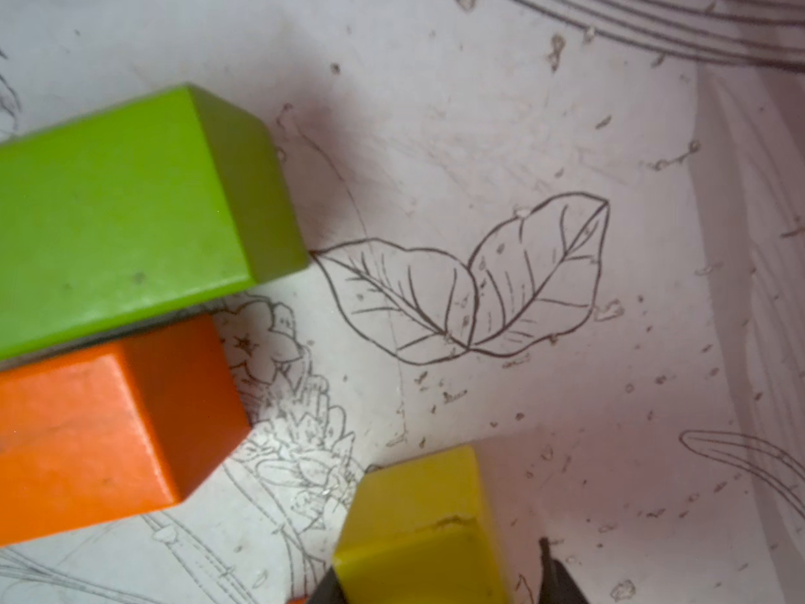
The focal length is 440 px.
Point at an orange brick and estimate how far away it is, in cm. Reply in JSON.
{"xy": [76, 440], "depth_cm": 7.6}
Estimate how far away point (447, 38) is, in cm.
9.0
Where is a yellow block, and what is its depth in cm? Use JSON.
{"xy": [415, 551], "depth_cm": 8.2}
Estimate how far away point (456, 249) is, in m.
0.10
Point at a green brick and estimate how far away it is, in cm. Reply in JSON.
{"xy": [120, 217], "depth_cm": 6.9}
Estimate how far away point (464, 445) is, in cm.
10.8
